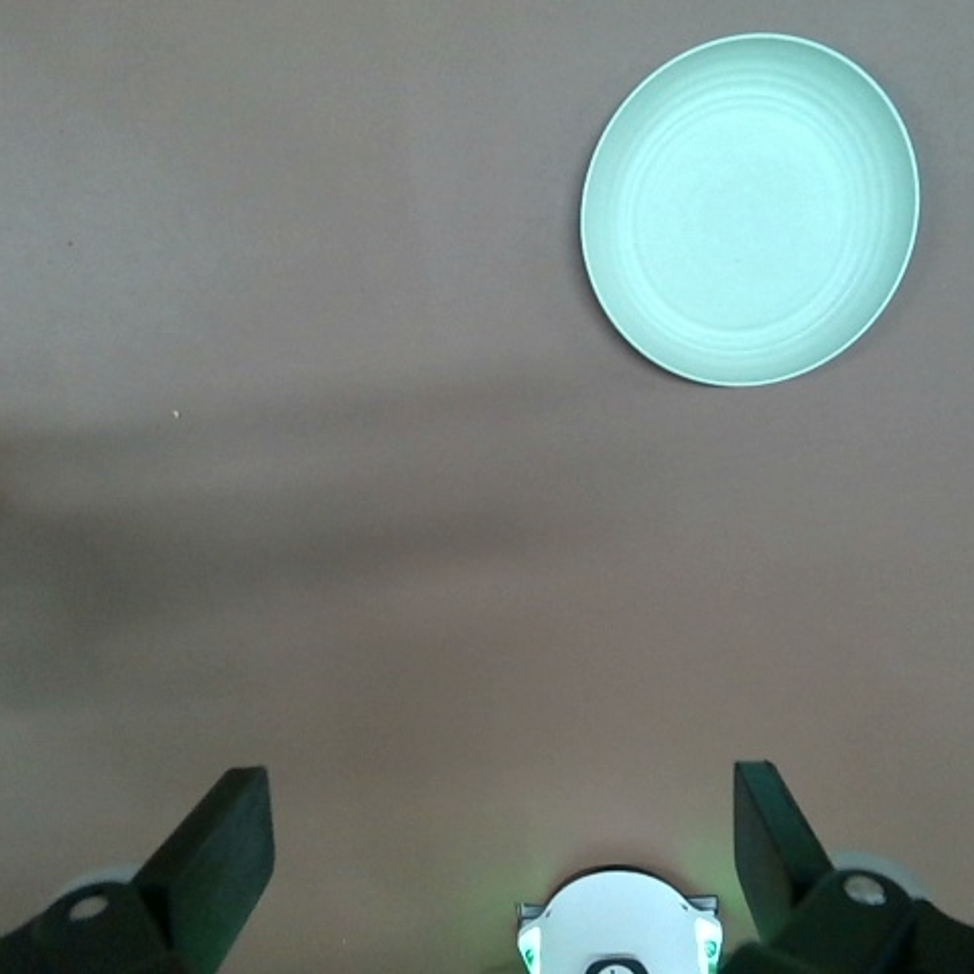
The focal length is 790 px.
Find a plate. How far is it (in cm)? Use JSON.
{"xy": [749, 197], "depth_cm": 53.8}
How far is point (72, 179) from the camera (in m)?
0.559
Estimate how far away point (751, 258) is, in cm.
54.9
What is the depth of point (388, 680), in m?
0.665
